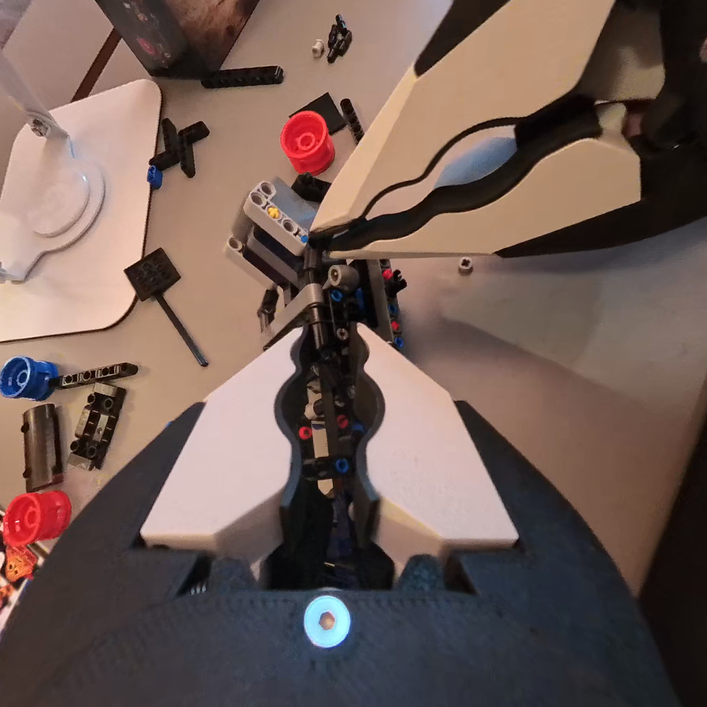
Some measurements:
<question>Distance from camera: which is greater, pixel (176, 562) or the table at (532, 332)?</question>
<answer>table at (532, 332)</answer>
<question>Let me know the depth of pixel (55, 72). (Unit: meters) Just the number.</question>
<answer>0.357</answer>
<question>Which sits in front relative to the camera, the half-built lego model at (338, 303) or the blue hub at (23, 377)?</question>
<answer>half-built lego model</answer>
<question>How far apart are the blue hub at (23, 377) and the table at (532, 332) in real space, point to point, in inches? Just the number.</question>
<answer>13.2</answer>
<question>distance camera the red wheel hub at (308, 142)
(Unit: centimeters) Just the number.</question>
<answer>24.4</answer>
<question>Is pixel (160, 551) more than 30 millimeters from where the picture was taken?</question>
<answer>yes</answer>
